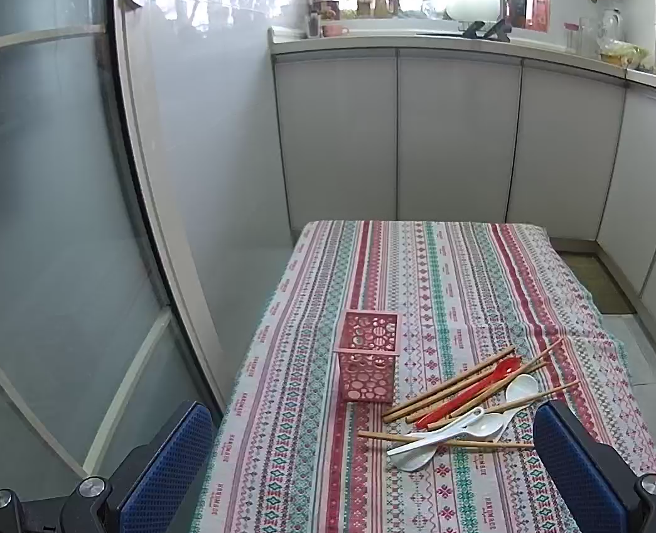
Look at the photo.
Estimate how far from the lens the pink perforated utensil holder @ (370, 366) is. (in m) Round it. 0.45 m
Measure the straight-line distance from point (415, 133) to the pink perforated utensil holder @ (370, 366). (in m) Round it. 0.97 m
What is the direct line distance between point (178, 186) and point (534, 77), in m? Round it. 1.10 m
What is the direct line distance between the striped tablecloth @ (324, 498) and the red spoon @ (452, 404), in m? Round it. 0.21 m
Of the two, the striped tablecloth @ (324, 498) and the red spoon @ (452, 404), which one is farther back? the red spoon
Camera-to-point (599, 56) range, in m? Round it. 1.18 m
